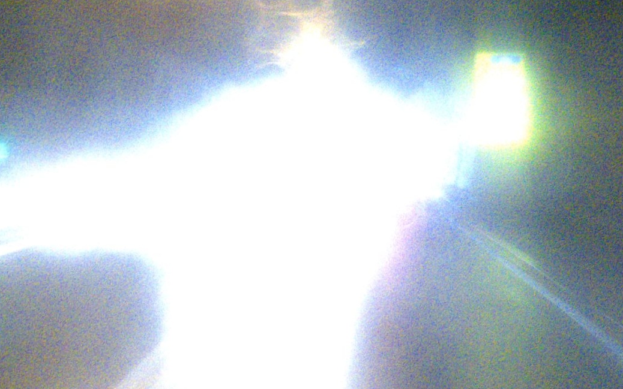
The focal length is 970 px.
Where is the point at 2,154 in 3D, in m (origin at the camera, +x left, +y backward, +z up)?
(5.58, -18.02, 0.69)

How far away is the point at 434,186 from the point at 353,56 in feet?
16.6

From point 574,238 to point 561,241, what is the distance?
0.44 meters

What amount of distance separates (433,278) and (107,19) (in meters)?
15.0

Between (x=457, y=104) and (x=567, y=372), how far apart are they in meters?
9.35

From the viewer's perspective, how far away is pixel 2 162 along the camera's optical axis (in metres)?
17.9

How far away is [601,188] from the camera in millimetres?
32223

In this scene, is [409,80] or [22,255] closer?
[22,255]

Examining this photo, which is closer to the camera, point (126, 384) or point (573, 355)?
point (126, 384)

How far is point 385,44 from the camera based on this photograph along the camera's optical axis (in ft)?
108

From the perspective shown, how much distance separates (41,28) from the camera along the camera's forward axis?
19.6 meters

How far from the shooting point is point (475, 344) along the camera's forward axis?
3276 centimetres

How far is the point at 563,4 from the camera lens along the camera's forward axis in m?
32.0

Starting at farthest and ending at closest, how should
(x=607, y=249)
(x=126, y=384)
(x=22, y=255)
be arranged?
(x=607, y=249) → (x=22, y=255) → (x=126, y=384)

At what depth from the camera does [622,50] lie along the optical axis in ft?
104

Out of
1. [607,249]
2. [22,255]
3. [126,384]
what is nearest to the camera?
[126,384]

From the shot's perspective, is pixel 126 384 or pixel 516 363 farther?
pixel 516 363

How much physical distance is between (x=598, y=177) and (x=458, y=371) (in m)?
7.85

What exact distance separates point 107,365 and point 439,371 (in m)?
27.0

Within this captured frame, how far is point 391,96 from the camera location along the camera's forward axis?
33163 millimetres

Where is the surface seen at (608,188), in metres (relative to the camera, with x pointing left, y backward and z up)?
(-9.99, -32.05, 0.18)

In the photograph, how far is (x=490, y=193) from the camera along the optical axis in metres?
32.9

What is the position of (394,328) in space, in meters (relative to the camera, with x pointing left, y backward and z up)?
(-2.80, -32.91, -4.32)
